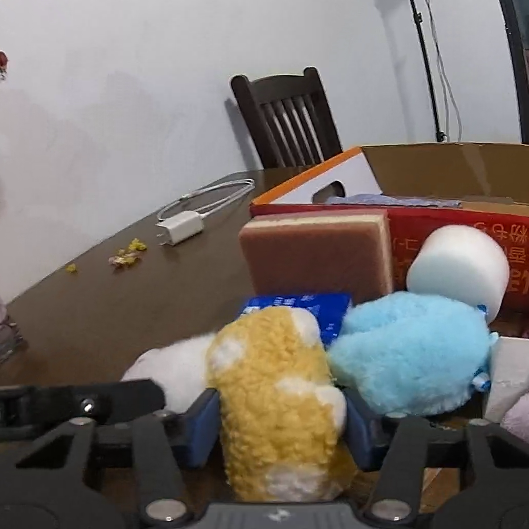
If you walked around to the far side and faced the camera, would the blue plush be on your left or right relative to the pink-brown sponge?
Left.
Which way would a fan aimed from the blue pack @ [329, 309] at the blue plush push the air, right or left as seen by the camera?
Right.
Sliding the camera sideways to get the white foam cylinder @ [460, 264] out of the shot quickest, which way should it move, left or right?
Left.
Asked to hand over the right-hand one of the two as seen in the picture, which would you give, the white foam cylinder @ [460, 264] or the pink-brown sponge?
The white foam cylinder.
A horizontal line sweeps up the photo from the bottom edge. Which of the white foam cylinder @ [460, 264] or the blue plush does it touch first?
The blue plush.
